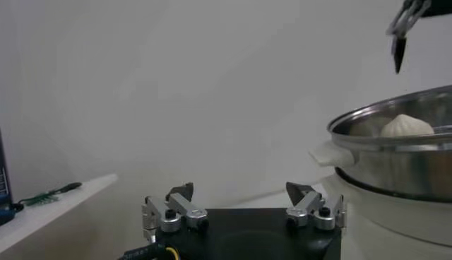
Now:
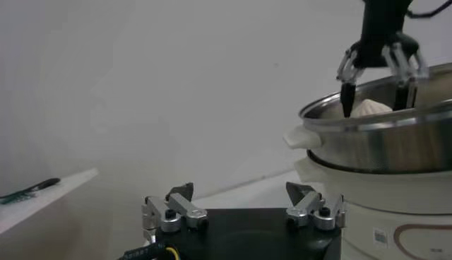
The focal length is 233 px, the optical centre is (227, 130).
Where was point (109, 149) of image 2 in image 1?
[129, 155]
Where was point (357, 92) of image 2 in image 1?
[389, 106]
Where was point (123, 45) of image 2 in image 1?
[147, 53]
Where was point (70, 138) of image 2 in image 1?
[93, 143]
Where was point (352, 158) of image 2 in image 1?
[390, 181]
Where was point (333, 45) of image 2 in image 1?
[361, 55]
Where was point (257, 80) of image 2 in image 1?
[280, 89]
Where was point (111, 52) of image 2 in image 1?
[135, 60]
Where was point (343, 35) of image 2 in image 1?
[372, 45]
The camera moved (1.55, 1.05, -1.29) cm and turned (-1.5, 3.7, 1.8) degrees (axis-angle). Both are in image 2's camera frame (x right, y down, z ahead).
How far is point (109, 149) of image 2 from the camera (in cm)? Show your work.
In image 1: (129, 155)
Lens distortion: small
Corrected for the turn = (129, 155) rotated by (1.5, -3.7, -1.8) degrees = (112, 153)
Parallax in y = 153 − 149 = 4 px, too small to triangulate
Depth ≈ 70.7 cm
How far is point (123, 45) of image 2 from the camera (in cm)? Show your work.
In image 1: (147, 53)
Lens distortion: small
Corrected for the turn = (147, 53) rotated by (1.5, -3.7, -1.8) degrees = (126, 47)
Parallax in x = 126 − 123 = 3 px, too small to triangulate
Depth ≈ 64.4 cm
